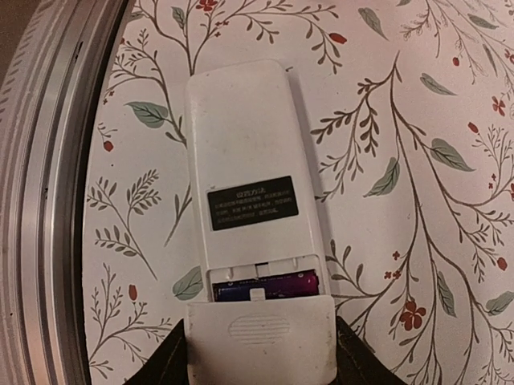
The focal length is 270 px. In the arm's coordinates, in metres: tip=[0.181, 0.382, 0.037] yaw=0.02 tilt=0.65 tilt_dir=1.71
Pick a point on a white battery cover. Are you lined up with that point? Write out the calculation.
White battery cover: at (261, 338)
Where the gripper would land if it went straight down: (261, 330)
Offset right in the image ≈ 0.001 m
Offset up in the image ≈ 0.002 m
Image right, in the arm's axes = (cos(yaw), sin(yaw)) = (cos(0.02), sin(0.02)) = (1.000, 0.020)
Image up, in the arm's axes = (-sin(yaw), cos(yaw)) = (-0.020, 1.000)
Move = offset right × image right + offset up × image up = 0.001 × (1.000, 0.020) + 0.002 × (-0.020, 1.000) = (0.001, 0.002) m
Target = tip + move = (0.181, 0.382) + (0.001, 0.002) = (0.182, 0.384) m
Length of the move = √(0.001² + 0.002²) = 0.002 m
Lined up (within 0.02 m)? 0.002 < 0.02, so yes
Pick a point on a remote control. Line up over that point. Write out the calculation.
Remote control: at (250, 160)
Where the gripper would land if it went straight down: (261, 330)
Offset right in the image ≈ -0.005 m
Offset up in the image ≈ 0.069 m
Image right, in the arm's axes = (cos(yaw), sin(yaw)) = (cos(0.02), sin(0.02)) = (1.000, 0.020)
Image up, in the arm's axes = (-sin(yaw), cos(yaw)) = (-0.020, 1.000)
Move = offset right × image right + offset up × image up = -0.005 × (1.000, 0.020) + 0.069 × (-0.020, 1.000) = (-0.006, 0.069) m
Target = tip + move = (0.181, 0.382) + (-0.006, 0.069) = (0.175, 0.451) m
Length of the move = √((-0.006)² + 0.069²) = 0.069 m
Lined up already (within 0.02 m)? 0.069 ≥ 0.02, so no
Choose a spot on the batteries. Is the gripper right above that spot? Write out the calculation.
Batteries: at (269, 285)
Where the gripper would land if it went straight down: (261, 330)
Offset right in the image ≈ 0.002 m
Offset up in the image ≈ 0.015 m
Image right, in the arm's axes = (cos(yaw), sin(yaw)) = (cos(0.02), sin(0.02)) = (1.000, 0.020)
Image up, in the arm's axes = (-sin(yaw), cos(yaw)) = (-0.020, 1.000)
Move = offset right × image right + offset up × image up = 0.002 × (1.000, 0.020) + 0.015 × (-0.020, 1.000) = (0.002, 0.015) m
Target = tip + move = (0.181, 0.382) + (0.002, 0.015) = (0.183, 0.397) m
Length of the move = √(0.002² + 0.015²) = 0.015 m
Lined up (within 0.02 m)? 0.015 < 0.02, so yes
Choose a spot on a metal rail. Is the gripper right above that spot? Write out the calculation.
Metal rail: at (40, 201)
Where the gripper would land if it went straight down: (261, 330)
Offset right in the image ≈ -0.155 m
Offset up in the image ≈ 0.058 m
Image right, in the arm's axes = (cos(yaw), sin(yaw)) = (cos(0.02), sin(0.02)) = (1.000, 0.020)
Image up, in the arm's axes = (-sin(yaw), cos(yaw)) = (-0.020, 1.000)
Move = offset right × image right + offset up × image up = -0.155 × (1.000, 0.020) + 0.058 × (-0.020, 1.000) = (-0.156, 0.055) m
Target = tip + move = (0.181, 0.382) + (-0.156, 0.055) = (0.025, 0.437) m
Length of the move = √((-0.156)² + 0.055²) = 0.165 m
Lined up (within 0.02 m)? 0.165 ≥ 0.02, so no
